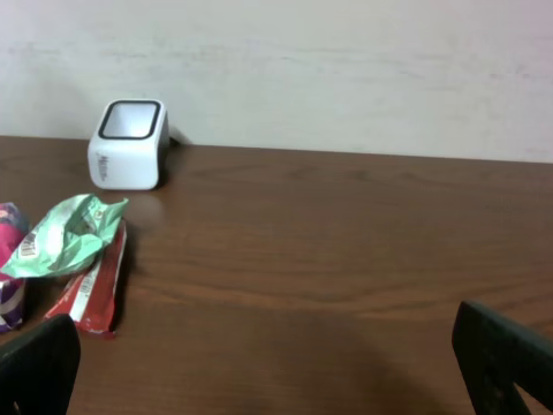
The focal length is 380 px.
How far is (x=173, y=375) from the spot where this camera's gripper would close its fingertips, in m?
0.20

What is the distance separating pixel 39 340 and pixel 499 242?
0.45m

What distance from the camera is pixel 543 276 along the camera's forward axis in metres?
0.38

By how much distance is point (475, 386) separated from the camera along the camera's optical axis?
0.09 m

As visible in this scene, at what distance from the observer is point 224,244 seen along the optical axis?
39.3cm

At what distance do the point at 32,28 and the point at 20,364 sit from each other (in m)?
0.64

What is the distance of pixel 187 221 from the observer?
1.404 feet

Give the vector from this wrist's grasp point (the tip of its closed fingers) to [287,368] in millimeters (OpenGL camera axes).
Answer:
(13, -83, -180)

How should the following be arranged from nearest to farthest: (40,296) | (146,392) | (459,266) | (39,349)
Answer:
(39,349) → (146,392) → (40,296) → (459,266)

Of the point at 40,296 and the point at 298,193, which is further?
the point at 298,193

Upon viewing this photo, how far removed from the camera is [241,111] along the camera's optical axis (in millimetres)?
588

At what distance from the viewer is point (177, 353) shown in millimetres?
279

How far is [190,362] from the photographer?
27.3cm

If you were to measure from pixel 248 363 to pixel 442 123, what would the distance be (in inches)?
18.96

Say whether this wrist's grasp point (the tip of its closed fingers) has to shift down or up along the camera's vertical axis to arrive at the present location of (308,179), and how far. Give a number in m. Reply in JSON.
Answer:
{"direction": "up", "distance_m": 0.074}

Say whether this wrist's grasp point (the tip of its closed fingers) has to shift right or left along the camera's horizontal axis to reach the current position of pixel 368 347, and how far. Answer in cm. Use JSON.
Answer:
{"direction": "right", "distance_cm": 7.6}

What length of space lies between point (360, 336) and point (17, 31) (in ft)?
2.08

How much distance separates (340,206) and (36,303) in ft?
1.11

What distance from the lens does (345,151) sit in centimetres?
61.6

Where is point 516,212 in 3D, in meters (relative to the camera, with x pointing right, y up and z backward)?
(0.297, -0.006, -0.475)

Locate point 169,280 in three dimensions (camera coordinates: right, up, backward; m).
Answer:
(-0.100, -0.068, -0.345)

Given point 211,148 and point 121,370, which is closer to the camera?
point 121,370

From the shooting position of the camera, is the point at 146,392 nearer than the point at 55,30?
Yes

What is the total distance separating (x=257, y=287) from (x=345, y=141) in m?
0.34

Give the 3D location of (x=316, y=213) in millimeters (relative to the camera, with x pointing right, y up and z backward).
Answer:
(47, -8, -455)

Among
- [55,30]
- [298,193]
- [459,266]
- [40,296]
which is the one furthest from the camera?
[55,30]

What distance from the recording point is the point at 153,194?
18.74 inches
